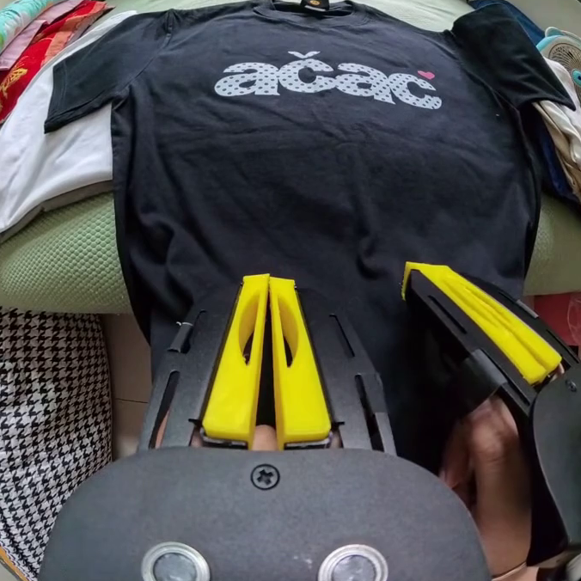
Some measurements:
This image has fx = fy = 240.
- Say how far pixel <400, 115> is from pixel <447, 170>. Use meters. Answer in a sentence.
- Pixel <447, 170> lies at a distance from pixel <400, 115> of about 0.085 meters.
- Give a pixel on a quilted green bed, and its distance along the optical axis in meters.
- <60, 253>, 0.201 meters
